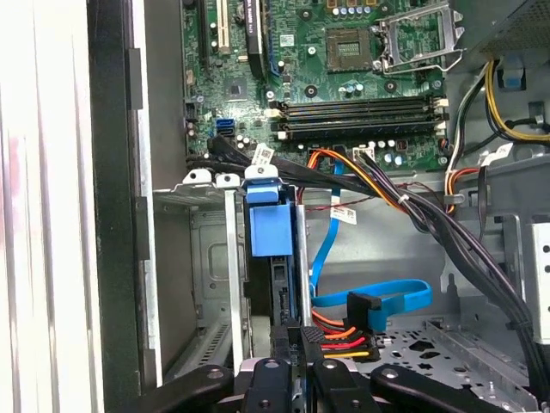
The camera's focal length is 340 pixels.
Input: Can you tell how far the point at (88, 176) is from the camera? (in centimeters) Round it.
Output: Looks like 35 centimeters.
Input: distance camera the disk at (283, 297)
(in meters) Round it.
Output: I'd estimate 0.18 meters.
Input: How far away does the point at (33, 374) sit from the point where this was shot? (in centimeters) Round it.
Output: The depth is 34 centimeters.
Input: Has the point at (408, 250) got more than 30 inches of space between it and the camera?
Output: no
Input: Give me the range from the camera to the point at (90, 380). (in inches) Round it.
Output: Looks like 13 inches.
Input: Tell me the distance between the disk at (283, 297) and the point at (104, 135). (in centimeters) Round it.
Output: Looks like 12 centimeters.
